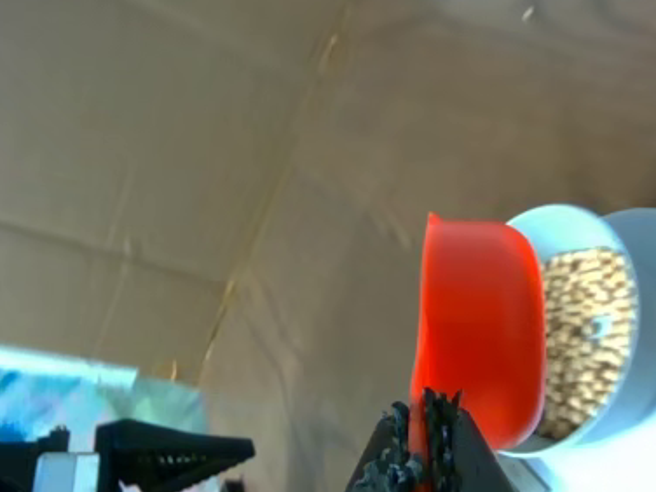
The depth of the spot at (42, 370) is 100.9 centimetres.
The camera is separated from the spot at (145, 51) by 89.2 centimetres.
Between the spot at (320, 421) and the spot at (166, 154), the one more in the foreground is the spot at (320, 421).
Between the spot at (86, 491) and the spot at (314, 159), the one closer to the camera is the spot at (86, 491).
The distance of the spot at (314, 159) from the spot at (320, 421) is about 40.5 centimetres.
